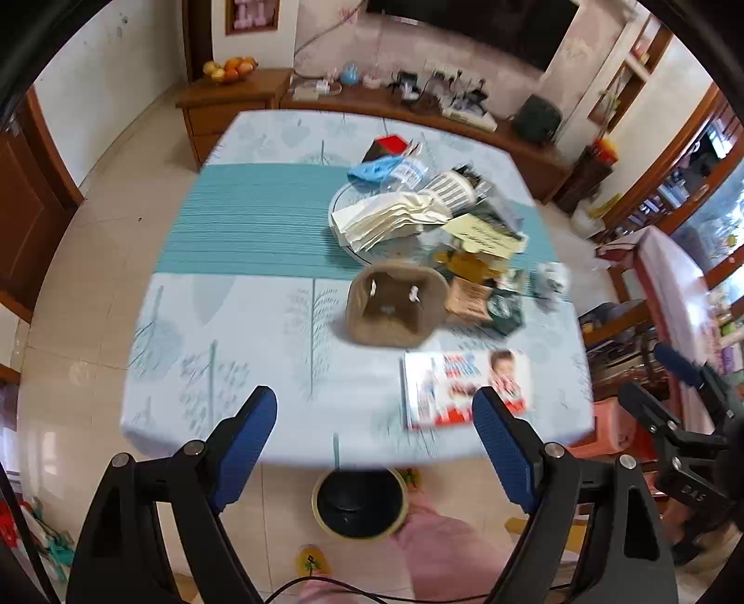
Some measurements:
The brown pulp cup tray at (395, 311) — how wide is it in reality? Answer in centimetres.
11.0 centimetres
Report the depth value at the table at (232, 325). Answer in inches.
12.3 inches
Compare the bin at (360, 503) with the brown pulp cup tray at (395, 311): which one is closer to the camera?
the brown pulp cup tray
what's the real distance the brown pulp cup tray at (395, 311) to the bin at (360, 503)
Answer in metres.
0.784 metres
